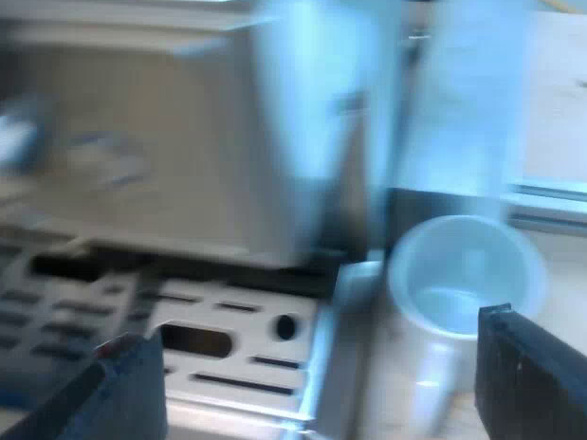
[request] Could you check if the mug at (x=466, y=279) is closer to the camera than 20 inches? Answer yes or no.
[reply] Yes
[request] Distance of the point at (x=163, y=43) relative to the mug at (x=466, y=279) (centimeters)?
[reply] 25.5 centimeters
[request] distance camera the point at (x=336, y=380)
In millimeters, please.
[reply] 341 millimeters
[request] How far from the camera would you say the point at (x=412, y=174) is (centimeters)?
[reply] 38.8 centimeters
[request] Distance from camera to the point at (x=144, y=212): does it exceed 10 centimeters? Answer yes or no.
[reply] Yes
